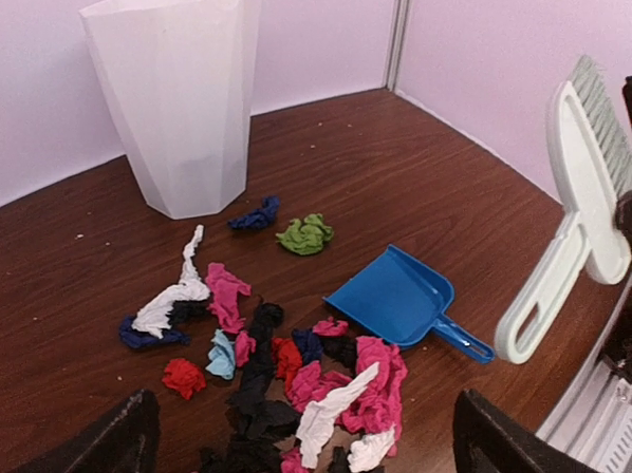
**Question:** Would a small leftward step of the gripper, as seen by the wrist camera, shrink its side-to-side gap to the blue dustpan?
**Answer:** no

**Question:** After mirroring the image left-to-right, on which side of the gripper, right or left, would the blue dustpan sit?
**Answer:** left

